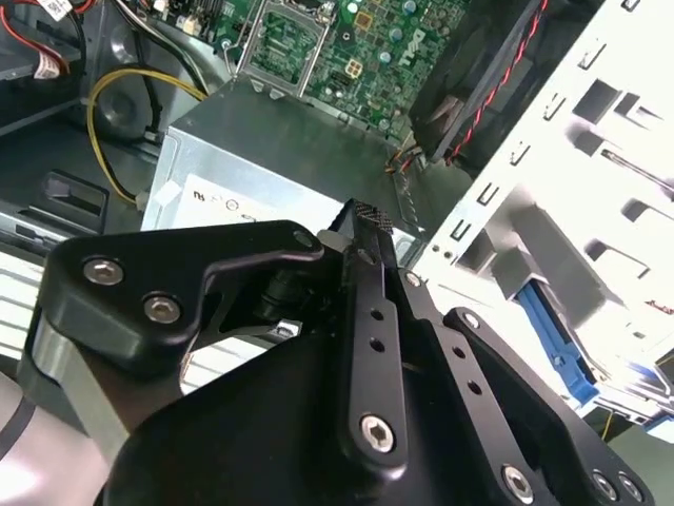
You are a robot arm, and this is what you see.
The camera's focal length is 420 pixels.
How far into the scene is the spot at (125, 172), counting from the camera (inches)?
12.6
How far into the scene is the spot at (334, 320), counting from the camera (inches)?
3.8
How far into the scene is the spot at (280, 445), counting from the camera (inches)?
2.5
